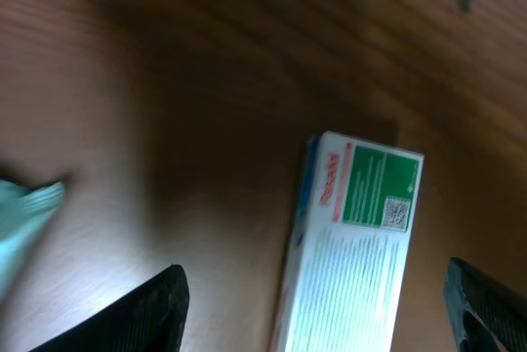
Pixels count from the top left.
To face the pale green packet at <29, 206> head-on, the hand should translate 98 mm to the left and 15 mm up.
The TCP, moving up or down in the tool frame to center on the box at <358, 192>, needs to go 9 mm up.
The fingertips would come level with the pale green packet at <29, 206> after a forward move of 23 mm.
